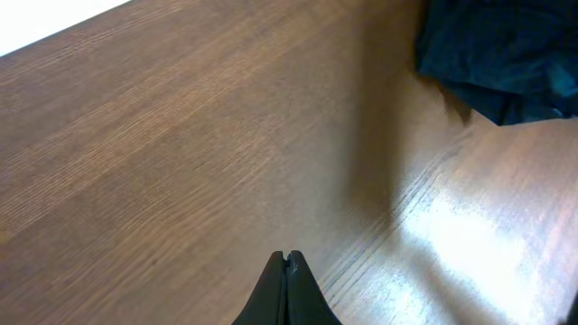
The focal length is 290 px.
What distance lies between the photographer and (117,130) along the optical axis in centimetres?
30.0

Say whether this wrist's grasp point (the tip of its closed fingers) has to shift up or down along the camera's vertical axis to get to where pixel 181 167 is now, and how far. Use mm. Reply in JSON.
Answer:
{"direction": "up", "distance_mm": 29}

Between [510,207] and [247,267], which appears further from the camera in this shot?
[510,207]

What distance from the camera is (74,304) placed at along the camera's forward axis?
25.8 cm

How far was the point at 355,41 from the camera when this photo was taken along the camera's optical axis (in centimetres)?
43.0

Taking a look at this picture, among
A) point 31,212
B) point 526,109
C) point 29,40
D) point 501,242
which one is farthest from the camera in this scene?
point 501,242

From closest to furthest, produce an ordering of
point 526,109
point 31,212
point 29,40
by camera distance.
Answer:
point 31,212
point 29,40
point 526,109

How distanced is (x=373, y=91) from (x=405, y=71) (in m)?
0.075

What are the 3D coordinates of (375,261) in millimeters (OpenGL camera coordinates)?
(107, -123, -366)

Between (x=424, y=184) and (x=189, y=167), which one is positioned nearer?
(x=189, y=167)

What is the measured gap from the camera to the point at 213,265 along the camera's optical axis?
0.303 m

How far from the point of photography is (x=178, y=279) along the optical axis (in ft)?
0.951

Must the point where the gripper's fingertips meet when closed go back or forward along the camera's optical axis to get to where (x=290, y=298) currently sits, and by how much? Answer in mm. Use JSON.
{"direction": "back", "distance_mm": 27}

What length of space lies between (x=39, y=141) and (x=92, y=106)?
5.6 centimetres

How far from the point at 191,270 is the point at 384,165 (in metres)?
0.273

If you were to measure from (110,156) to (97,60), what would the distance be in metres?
0.106

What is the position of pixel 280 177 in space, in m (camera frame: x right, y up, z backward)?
(-0.012, -0.017, -0.348)

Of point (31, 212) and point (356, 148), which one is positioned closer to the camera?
point (31, 212)

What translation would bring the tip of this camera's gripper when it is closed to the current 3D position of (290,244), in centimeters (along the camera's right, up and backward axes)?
(0.1, -5.9, -24.0)

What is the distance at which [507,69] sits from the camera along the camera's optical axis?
0.389 metres

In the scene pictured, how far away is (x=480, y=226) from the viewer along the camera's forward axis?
17.19 inches

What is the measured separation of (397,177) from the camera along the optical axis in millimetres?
404

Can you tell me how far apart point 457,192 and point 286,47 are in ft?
1.068

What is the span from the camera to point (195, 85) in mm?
337

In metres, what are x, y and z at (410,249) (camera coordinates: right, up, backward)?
(0.159, -0.115, -0.387)

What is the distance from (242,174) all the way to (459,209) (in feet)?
1.059

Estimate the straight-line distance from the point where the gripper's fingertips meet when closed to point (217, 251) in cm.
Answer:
23.3
